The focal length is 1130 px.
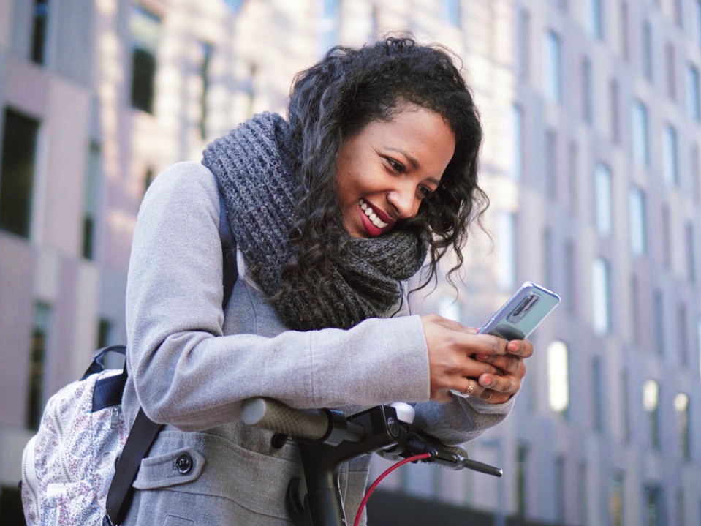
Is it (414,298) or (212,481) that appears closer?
(212,481)

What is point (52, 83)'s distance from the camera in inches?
682

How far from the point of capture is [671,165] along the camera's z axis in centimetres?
3936

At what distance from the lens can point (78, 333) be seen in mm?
17360

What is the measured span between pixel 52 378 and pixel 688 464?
87.0ft

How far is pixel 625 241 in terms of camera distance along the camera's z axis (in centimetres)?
3479

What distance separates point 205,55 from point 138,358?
19.2m

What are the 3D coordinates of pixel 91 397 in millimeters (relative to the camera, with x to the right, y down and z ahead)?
(-540, 281, 2347)

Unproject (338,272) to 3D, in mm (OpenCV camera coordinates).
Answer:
(-23, 19, 2246)

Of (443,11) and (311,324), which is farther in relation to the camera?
(443,11)

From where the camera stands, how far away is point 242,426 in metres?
2.11

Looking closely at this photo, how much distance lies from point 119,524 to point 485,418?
2.53 ft

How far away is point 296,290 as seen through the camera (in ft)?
7.13

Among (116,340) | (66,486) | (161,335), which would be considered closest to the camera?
(161,335)

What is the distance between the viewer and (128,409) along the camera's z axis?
2.21 metres

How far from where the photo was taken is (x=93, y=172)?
18.1 metres

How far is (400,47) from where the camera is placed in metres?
2.71

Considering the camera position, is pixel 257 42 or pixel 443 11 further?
pixel 443 11

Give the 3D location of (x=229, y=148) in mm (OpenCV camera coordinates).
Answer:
(-251, -237, 2327)

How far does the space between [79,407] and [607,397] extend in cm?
3173

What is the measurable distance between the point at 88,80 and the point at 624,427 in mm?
21610

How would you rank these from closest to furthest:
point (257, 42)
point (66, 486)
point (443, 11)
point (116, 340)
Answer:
point (66, 486) < point (116, 340) < point (257, 42) < point (443, 11)

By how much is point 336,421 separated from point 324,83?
0.94 m
